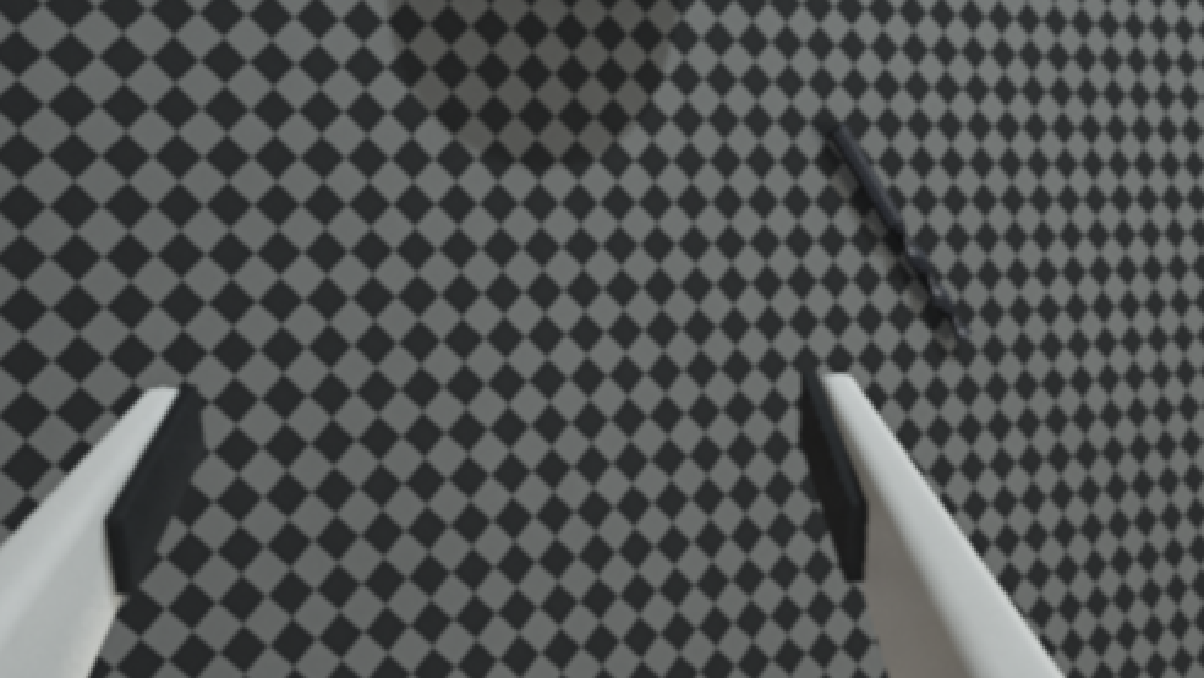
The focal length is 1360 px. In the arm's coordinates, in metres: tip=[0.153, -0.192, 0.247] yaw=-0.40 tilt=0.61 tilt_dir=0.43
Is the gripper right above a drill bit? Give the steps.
Drill bit: at (894, 223)
Going straight down, the gripper lands at: (198, 381)
Gap right in the picture: about 0.228 m
Gap up in the picture: about 0.045 m
Picture right, in the arm's axes = (cos(yaw), sin(yaw)) = (cos(-0.40), sin(-0.40)) = (0.921, -0.389)
Picture up, in the arm's axes = (-sin(yaw), cos(yaw)) = (0.389, 0.921)
Move = gap right * picture right + gap up * picture up = 0.228 * (0.921, -0.389) + 0.045 * (0.389, 0.921) = (0.227, -0.047) m
New position = tip + move = (0.153, -0.192) + (0.227, -0.047) = (0.380, -0.239) m
Length of the move = sqrt(0.227^2 + (-0.047)^2) = 0.232 m
Lined up (within 0.02 m)? 0.232 >= 0.02, so no
